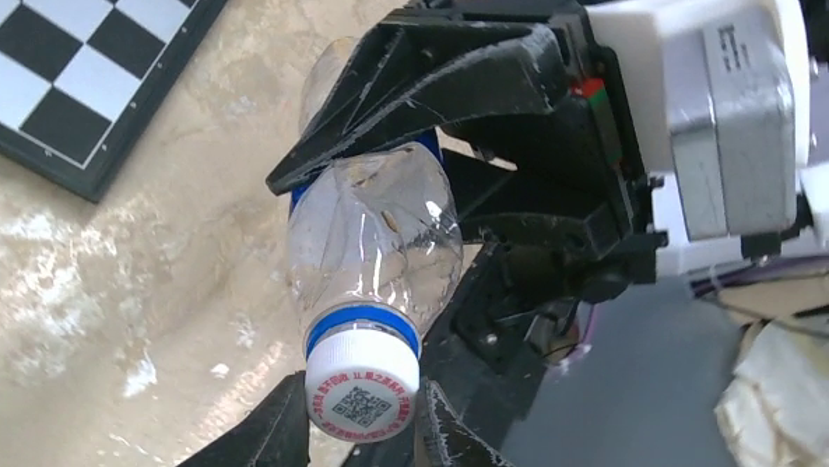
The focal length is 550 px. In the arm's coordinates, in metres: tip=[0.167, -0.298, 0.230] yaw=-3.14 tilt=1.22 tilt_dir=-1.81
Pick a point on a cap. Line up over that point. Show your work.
Cap: at (361, 381)
Where the gripper would land: (170, 430)
Error right in the picture ~ -0.008 m, after correcting for the viewing angle (in raw pixels, the point is right of the landing spot)
Error up in the picture ~ -0.001 m
Picture right, in the arm's axes = (cos(yaw), sin(yaw)) = (cos(-3.14), sin(-3.14)) = (-1.000, -0.002)
Picture up, in the arm's axes = (-sin(yaw), cos(yaw)) = (0.002, -1.000)
Move = error right * picture right + error up * picture up = -0.008 * (-1.000, -0.002) + (-0.001) * (0.002, -1.000) = (0.008, 0.001) m
Target = tip + move = (0.167, -0.298) + (0.008, 0.001) = (0.175, -0.297) m
Length of the move = sqrt(0.008**2 + 0.001**2) = 0.008 m
Lined up already (within 0.02 m)? 0.008 < 0.02, so yes
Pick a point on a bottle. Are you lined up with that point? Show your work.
Bottle: at (373, 228)
Where the gripper would land: (170, 430)
Error right in the picture ~ 0.002 m
Error up in the picture ~ 0.046 m
Picture right, in the arm's axes = (cos(yaw), sin(yaw)) = (cos(-3.14), sin(-3.14)) = (-1.000, -0.002)
Picture up, in the arm's axes = (-sin(yaw), cos(yaw)) = (0.002, -1.000)
Move = error right * picture right + error up * picture up = 0.002 * (-1.000, -0.002) + 0.046 * (0.002, -1.000) = (-0.002, -0.046) m
Target = tip + move = (0.167, -0.298) + (-0.002, -0.046) = (0.165, -0.344) m
Length of the move = sqrt((-0.002)**2 + (-0.046)**2) = 0.046 m
Lined up (within 0.02 m)? 0.046 >= 0.02, so no
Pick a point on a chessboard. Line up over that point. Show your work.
Chessboard: at (76, 45)
Where the gripper would land: (170, 430)
Error right in the picture ~ -0.086 m
Error up in the picture ~ 0.216 m
Picture right, in the arm's axes = (cos(yaw), sin(yaw)) = (cos(-3.14), sin(-3.14)) = (-1.000, -0.002)
Picture up, in the arm's axes = (-sin(yaw), cos(yaw)) = (0.002, -1.000)
Move = error right * picture right + error up * picture up = -0.086 * (-1.000, -0.002) + 0.216 * (0.002, -1.000) = (0.086, -0.216) m
Target = tip + move = (0.167, -0.298) + (0.086, -0.216) = (0.253, -0.514) m
Length of the move = sqrt(0.086**2 + (-0.216)**2) = 0.232 m
Lined up already (within 0.02 m)? 0.232 >= 0.02, so no
